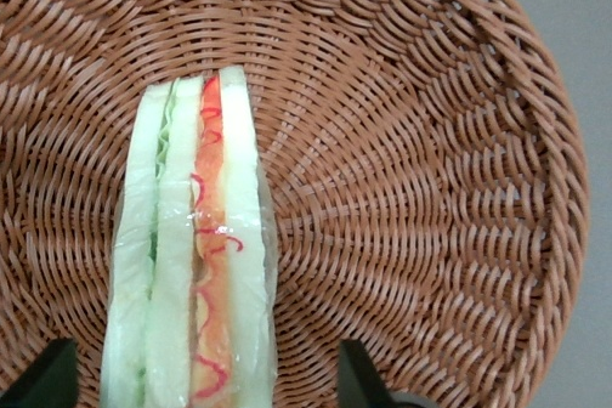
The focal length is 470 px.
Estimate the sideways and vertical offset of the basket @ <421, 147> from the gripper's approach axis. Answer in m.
Right: 0.099 metres, up: 0.066 metres

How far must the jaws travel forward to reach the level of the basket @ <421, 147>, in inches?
Approx. 3.1 inches

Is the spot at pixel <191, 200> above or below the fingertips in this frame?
Above

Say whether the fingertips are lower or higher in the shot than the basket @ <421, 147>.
Lower

